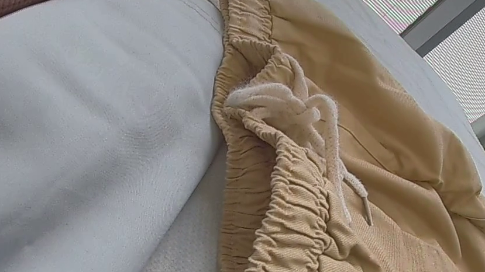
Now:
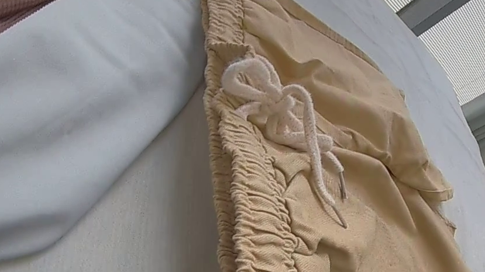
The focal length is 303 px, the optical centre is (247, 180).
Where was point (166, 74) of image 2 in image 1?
[182, 124]
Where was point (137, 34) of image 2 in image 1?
[138, 66]
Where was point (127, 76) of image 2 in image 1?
[125, 133]
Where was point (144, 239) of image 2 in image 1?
out of view
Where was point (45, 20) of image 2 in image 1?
out of view
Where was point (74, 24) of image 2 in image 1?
[35, 52]
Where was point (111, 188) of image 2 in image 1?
out of view
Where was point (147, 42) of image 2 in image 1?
[154, 78]
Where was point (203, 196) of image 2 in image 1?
out of view
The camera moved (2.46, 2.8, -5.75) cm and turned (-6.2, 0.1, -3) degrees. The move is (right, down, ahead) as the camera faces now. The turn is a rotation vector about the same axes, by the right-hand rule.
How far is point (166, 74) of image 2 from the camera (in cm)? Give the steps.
In image 1: (182, 124)
Lens distortion: too large to triangulate
Estimated depth: about 18.0 cm
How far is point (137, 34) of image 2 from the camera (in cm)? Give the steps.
In image 1: (138, 66)
Lens distortion: too large to triangulate
Estimated depth: about 16.1 cm
